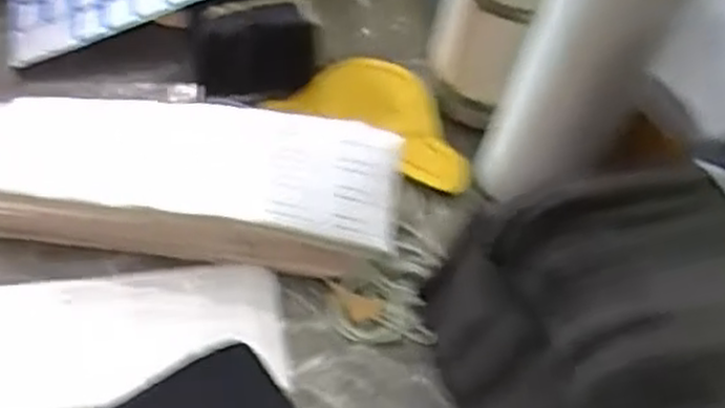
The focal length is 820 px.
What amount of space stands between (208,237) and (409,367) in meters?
0.143

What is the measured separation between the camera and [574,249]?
374 mm

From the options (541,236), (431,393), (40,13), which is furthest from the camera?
(40,13)

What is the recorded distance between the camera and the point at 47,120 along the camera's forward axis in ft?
1.748

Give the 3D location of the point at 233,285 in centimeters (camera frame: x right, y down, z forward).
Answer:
(-8.2, 5.1, 51.2)

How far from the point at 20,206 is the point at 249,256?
150 mm

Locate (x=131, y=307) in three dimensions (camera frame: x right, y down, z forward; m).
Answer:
(-0.144, 0.065, 0.497)

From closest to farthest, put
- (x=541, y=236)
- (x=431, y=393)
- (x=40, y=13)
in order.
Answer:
(x=541, y=236)
(x=431, y=393)
(x=40, y=13)

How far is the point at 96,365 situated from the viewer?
1.554ft

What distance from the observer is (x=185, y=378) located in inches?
17.37

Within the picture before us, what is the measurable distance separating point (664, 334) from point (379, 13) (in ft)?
1.328

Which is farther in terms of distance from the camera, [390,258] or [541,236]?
[390,258]

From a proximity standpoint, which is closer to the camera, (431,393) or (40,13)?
(431,393)

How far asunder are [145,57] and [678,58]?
13.63 inches

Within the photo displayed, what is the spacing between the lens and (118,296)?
49.9 centimetres

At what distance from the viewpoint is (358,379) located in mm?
497

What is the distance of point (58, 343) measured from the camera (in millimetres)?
477

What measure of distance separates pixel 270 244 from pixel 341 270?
48 millimetres

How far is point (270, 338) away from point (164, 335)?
2.53 inches

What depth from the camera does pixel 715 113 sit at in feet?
1.681

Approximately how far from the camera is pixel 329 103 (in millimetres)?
618

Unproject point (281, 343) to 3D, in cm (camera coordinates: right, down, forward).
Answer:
(-5.1, 8.4, 50.1)
